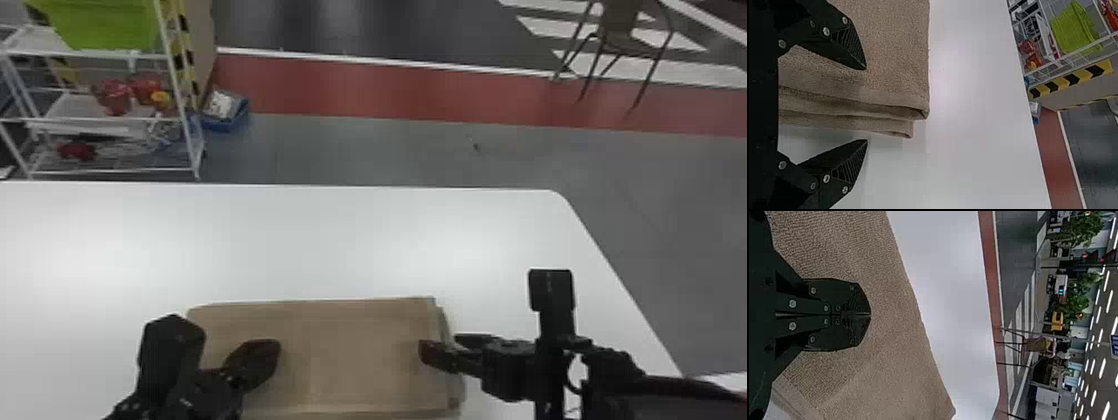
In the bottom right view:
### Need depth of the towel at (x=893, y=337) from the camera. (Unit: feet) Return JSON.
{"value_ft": 0.8}

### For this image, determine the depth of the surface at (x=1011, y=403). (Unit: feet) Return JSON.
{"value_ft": 16.0}

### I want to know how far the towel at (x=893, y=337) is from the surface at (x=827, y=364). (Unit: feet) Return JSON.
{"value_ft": 0.3}

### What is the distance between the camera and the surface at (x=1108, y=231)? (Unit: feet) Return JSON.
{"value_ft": 27.6}

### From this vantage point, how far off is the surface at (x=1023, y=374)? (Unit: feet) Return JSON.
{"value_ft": 19.2}

